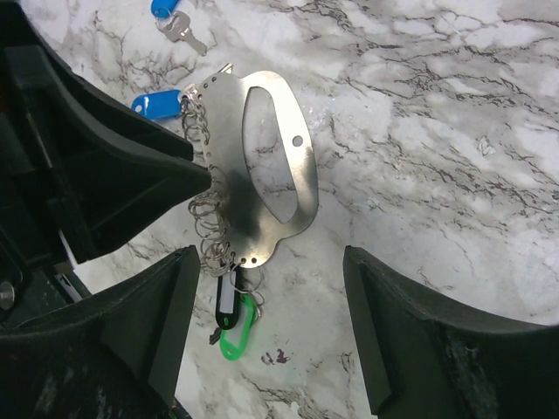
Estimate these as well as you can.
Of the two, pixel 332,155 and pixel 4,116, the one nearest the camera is pixel 4,116.
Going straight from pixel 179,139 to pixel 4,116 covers 10.4 cm.
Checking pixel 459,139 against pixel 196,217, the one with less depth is pixel 459,139.
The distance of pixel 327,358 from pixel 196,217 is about 14.1 cm.
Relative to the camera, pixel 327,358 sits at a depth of 22.1 cm.
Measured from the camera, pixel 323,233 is 22.6 cm away.
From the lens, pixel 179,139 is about 21.4 cm away.
